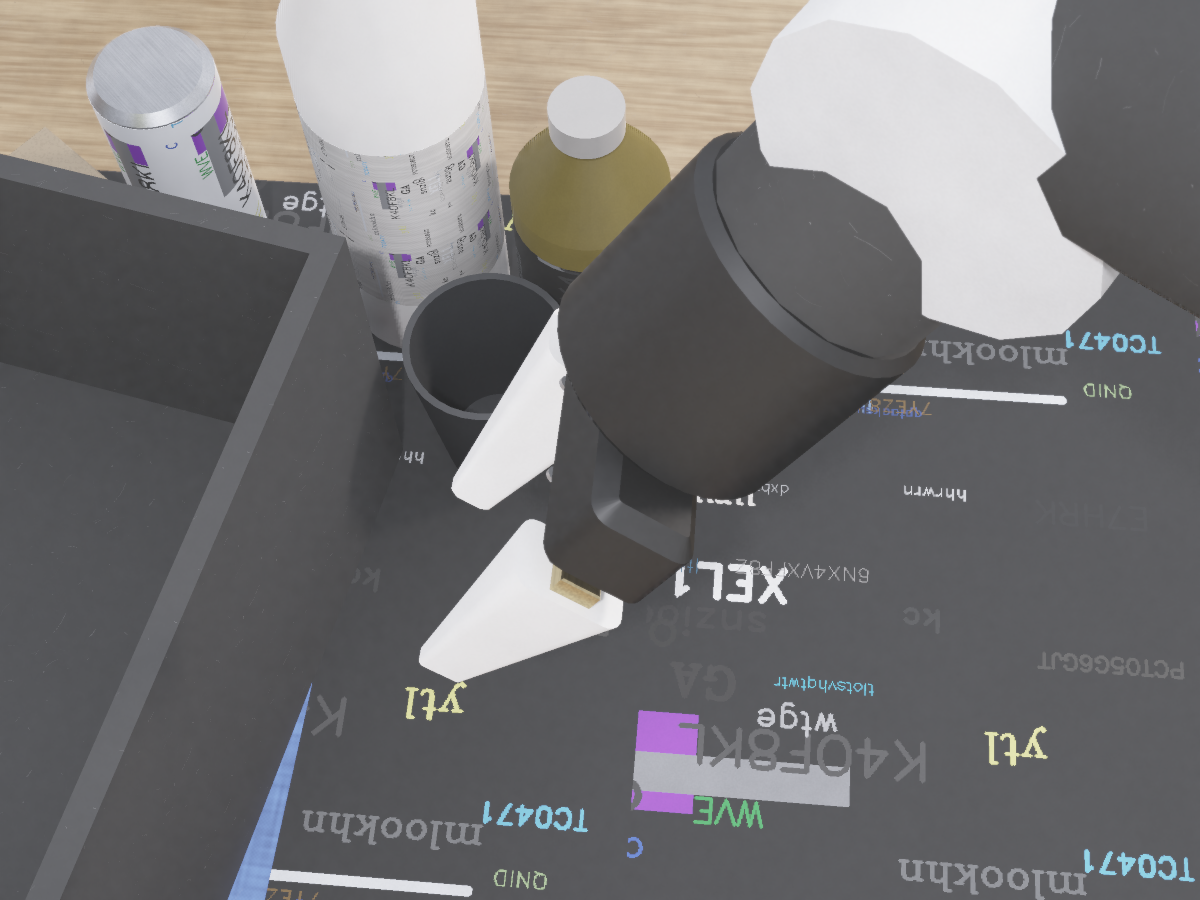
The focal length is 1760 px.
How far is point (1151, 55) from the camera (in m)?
0.302
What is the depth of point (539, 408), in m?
0.509
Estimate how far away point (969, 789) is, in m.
0.714
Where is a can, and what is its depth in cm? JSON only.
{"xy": [171, 118], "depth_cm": 71.3}
